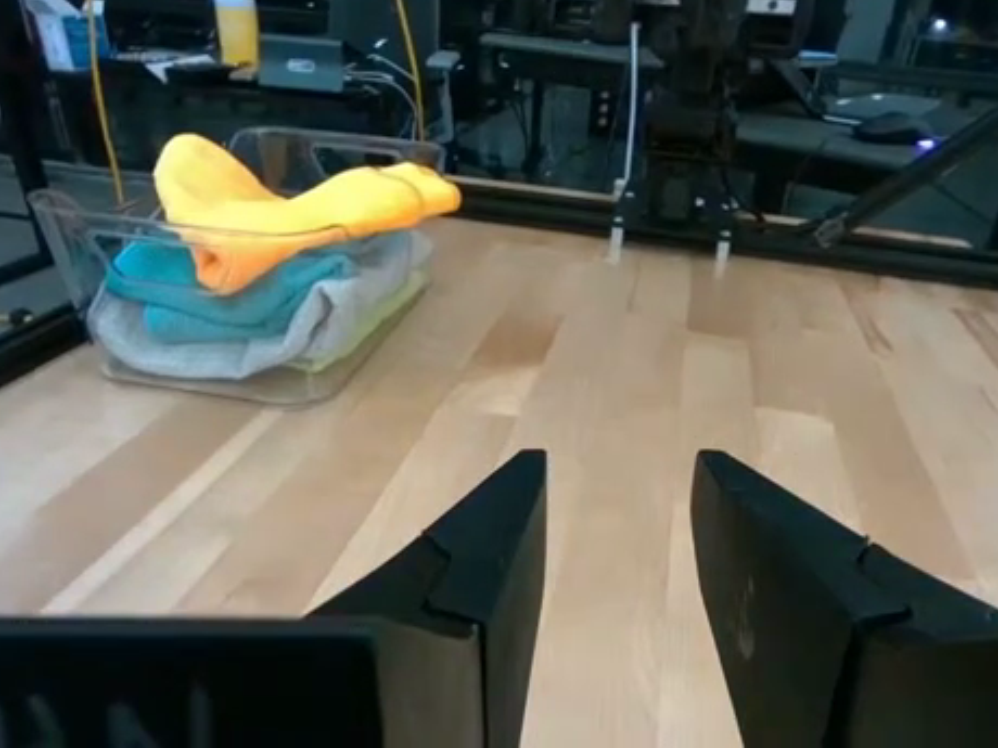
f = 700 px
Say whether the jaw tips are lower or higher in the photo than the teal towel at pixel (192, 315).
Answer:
In the photo, the jaw tips appear lower than the teal towel at pixel (192, 315).
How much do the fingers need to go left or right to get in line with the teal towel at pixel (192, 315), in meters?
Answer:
That's 0.225 meters left.
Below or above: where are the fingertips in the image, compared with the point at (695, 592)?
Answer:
In the image, the fingertips are above the point at (695, 592).
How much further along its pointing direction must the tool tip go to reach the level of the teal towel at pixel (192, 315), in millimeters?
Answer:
The teal towel at pixel (192, 315) is 293 millimeters ahead.
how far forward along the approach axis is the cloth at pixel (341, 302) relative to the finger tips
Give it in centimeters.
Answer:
Approximately 31.7 centimeters.
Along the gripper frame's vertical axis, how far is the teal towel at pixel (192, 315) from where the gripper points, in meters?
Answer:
For the arm to point straight at the teal towel at pixel (192, 315), its up/down shift in the gripper's frame is 0.055 meters down.
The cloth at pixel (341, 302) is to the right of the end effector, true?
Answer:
no
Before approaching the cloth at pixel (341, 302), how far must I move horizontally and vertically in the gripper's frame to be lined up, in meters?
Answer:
The sideways and vertical offset from the gripper's axis to the cloth at pixel (341, 302) is 0.145 meters left and 0.054 meters down.
